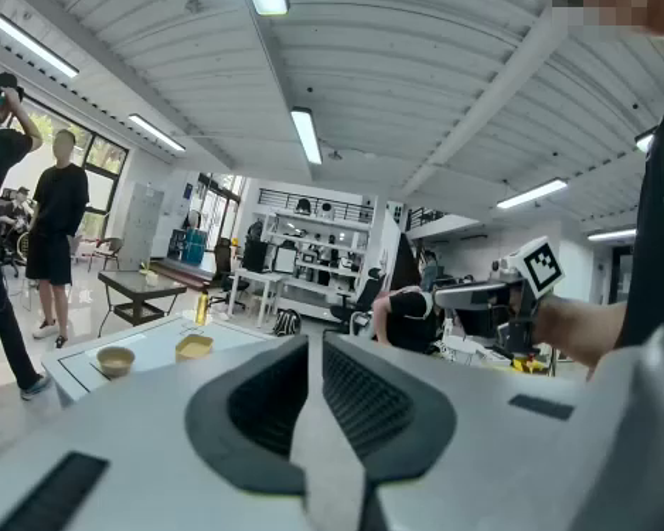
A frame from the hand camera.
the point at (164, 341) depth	2.3 feet.
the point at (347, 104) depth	6.4 feet.
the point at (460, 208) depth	14.1 feet.
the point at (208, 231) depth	15.9 feet.
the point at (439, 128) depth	6.7 feet.
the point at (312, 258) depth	13.5 feet.
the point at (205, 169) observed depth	13.6 feet.
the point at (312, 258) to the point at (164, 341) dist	11.4 feet.
